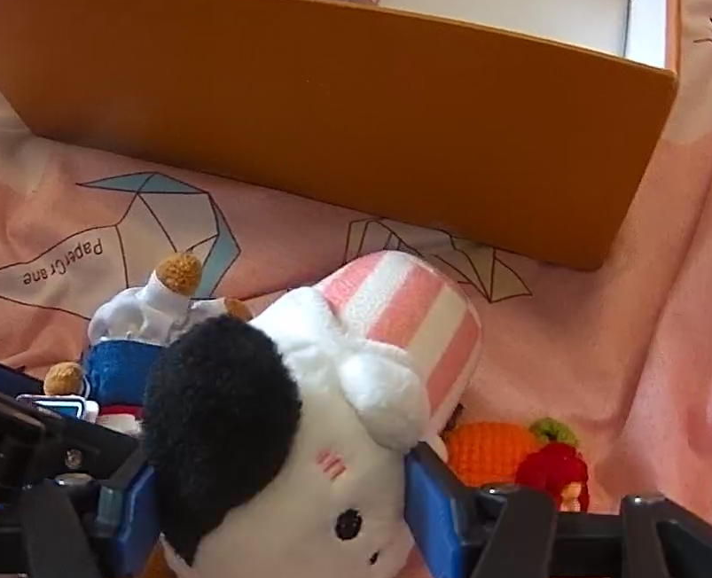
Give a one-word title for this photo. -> Toys
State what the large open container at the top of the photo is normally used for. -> Storing or packing things
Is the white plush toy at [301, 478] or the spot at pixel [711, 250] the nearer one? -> the white plush toy at [301, 478]
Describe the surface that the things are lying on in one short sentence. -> They are lying on pink fabric printed with paper crane designs.
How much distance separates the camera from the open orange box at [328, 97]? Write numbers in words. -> twenty-two centimetres
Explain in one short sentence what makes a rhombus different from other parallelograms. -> A rhombus is a parallelogram whose four sides are all the same length.
